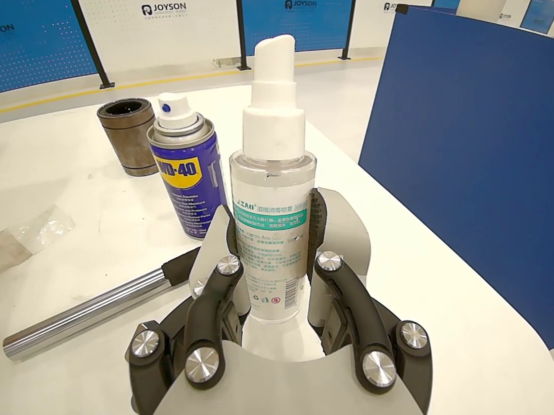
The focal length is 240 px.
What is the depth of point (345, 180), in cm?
28.3
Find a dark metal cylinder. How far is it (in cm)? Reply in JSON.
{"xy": [127, 136], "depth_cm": 24.1}
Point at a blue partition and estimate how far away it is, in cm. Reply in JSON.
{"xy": [495, 169], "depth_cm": 42.9}
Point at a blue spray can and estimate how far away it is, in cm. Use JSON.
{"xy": [184, 169], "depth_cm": 16.3}
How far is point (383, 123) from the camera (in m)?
0.63
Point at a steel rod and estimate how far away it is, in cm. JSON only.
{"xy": [90, 311], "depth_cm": 15.6}
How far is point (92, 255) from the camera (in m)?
0.20
